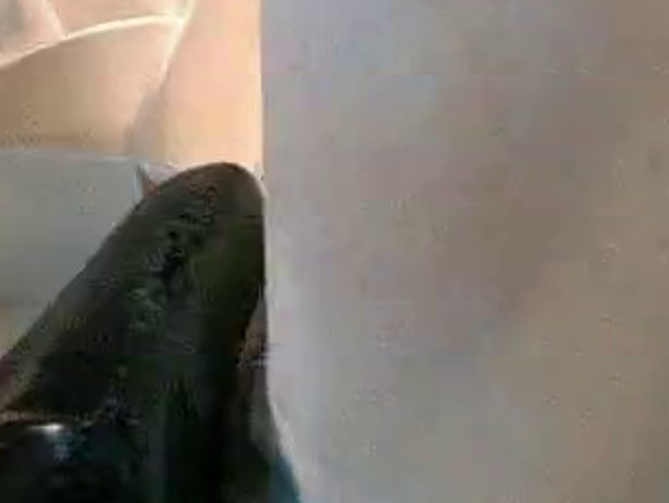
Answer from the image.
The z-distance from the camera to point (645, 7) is 48mm.
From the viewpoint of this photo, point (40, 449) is 64mm away.
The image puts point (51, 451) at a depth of 64mm.
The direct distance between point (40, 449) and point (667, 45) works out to 50mm.
